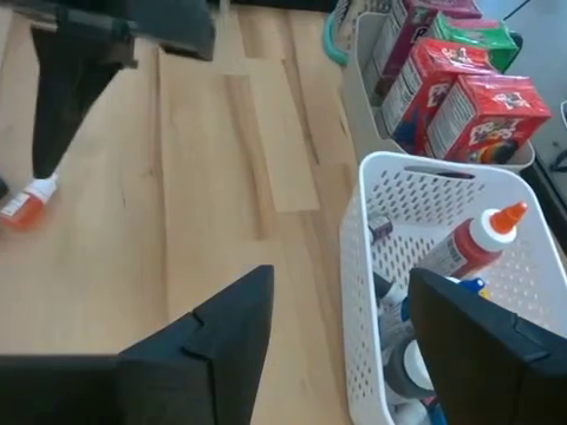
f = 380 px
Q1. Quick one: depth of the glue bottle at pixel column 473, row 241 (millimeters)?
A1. Its depth is about 258 millimeters.

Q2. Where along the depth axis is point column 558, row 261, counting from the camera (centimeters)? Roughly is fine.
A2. Point column 558, row 261 sits about 26 centimeters away.

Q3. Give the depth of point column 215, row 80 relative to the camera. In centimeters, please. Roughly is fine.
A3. It's 41 centimeters away.

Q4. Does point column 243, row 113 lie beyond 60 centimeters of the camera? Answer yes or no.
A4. No

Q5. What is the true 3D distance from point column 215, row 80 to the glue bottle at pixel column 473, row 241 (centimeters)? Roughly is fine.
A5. About 30 centimeters apart.

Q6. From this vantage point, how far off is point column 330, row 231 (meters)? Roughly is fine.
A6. Somewhere near 0.34 meters.

